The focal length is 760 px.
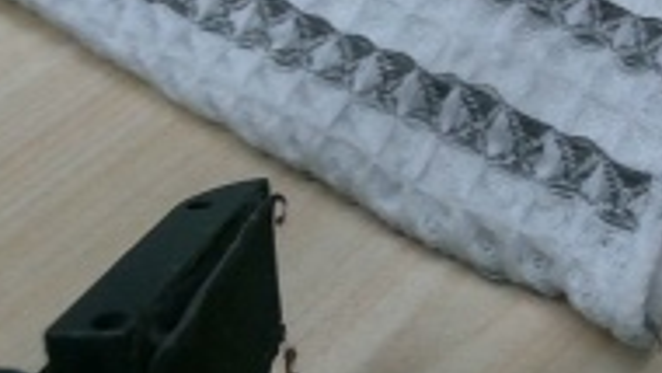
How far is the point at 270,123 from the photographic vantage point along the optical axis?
15.0 centimetres

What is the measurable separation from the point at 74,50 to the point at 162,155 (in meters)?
0.035

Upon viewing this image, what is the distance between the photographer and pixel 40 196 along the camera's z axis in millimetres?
154

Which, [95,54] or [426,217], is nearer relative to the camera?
[426,217]

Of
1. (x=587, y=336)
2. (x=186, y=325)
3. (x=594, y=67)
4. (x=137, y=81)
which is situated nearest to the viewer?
(x=186, y=325)

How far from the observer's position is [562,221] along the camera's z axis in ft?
0.421

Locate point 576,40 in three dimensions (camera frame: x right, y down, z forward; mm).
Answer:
(50, -30, 148)

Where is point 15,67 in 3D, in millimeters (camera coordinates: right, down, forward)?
(-63, -25, 171)

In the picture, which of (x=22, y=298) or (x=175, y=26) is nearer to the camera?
(x=22, y=298)

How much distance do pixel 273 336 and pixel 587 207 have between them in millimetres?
61

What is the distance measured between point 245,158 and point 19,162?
43 millimetres

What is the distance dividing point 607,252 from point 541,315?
0.052 feet

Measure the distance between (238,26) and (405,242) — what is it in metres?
0.060

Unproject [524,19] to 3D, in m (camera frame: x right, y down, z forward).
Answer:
(0.040, -0.035, 0.152)

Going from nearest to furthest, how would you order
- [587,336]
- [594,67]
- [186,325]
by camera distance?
[186,325]
[587,336]
[594,67]

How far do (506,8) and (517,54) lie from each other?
12 millimetres

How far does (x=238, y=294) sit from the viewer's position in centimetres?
8.9

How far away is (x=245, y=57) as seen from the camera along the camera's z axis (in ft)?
0.524

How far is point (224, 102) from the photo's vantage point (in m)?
0.155

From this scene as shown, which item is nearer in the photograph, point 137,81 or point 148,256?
point 148,256

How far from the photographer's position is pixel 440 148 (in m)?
0.141

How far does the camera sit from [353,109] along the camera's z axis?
148 millimetres

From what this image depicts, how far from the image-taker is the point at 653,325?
0.394 feet
